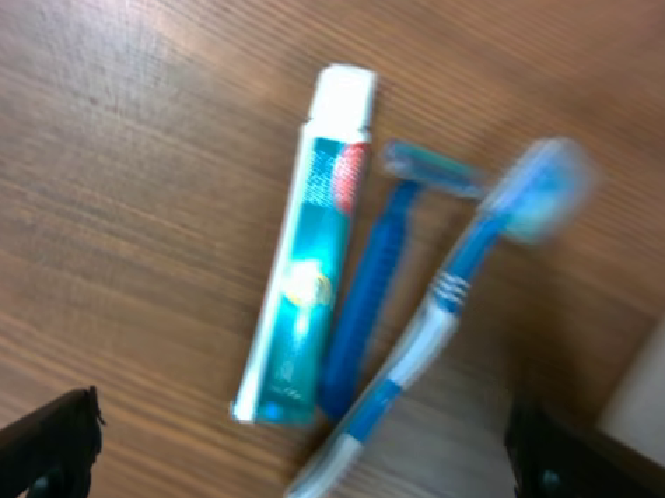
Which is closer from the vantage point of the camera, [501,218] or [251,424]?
[501,218]

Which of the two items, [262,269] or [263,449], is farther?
[263,449]

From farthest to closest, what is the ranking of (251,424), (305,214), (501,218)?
1. (251,424)
2. (501,218)
3. (305,214)

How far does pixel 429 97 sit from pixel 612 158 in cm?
7.8

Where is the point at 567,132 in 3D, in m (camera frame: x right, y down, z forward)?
(0.091, -0.045, 0.181)

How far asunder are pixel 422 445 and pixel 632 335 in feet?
0.344

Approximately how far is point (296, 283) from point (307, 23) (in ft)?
0.308

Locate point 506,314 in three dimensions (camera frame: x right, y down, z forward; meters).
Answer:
(0.074, 0.028, 0.198)

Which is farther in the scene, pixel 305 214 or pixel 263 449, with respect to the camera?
pixel 263 449

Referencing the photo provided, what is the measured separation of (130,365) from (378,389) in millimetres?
106

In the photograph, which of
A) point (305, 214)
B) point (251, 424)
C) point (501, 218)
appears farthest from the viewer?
point (251, 424)

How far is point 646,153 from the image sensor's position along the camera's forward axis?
0.609 ft

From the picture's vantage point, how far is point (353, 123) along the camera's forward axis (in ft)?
0.493

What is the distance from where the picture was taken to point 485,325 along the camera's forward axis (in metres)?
0.198

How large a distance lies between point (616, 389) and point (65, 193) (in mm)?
251

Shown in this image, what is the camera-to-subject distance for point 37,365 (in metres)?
0.185

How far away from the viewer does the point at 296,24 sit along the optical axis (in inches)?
6.39

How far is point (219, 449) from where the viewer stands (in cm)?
20.2

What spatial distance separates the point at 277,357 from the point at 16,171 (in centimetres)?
12.3

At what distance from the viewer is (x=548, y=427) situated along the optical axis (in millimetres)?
82

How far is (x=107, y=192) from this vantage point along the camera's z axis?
170 millimetres

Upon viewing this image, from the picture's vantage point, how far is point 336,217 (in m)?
0.160

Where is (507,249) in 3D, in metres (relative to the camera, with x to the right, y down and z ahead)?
(0.071, 0.000, 0.191)
